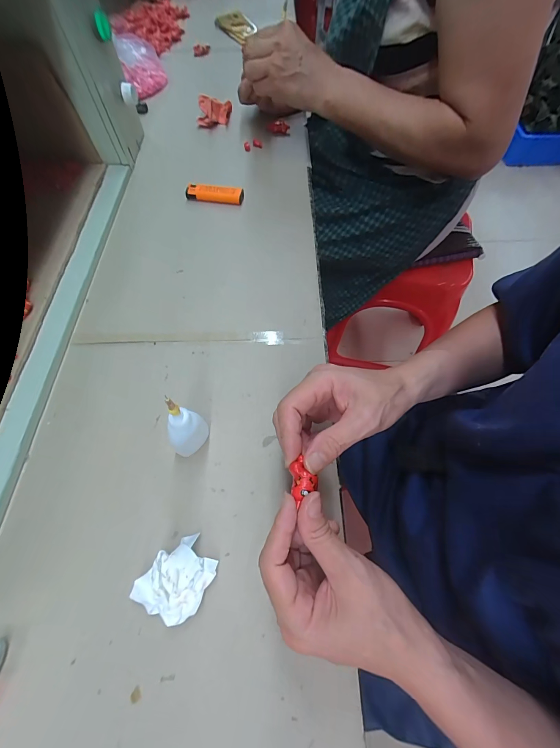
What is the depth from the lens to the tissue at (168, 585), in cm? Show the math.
Edge pixels: (198, 533), (139, 604)
Actual size across the view ≈ 7.0 cm
Apparent size = √((198 − 139)² + (604 − 533)²) = 92 px
Focal length ≈ 320 px
Distance = focal length × actual size ÷ apparent size = 320 × 7.0 ÷ 92 = 24.3 cm
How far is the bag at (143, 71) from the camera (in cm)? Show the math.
Edge pixels: (125, 33), (152, 96)
Actual size across the view ≈ 12.7 cm
Apparent size = √((152 − 125)² + (96 − 33)²) = 69 px
Distance = focal length × actual size ÷ apparent size = 320 × 12.7 ÷ 69 = 58.9 cm
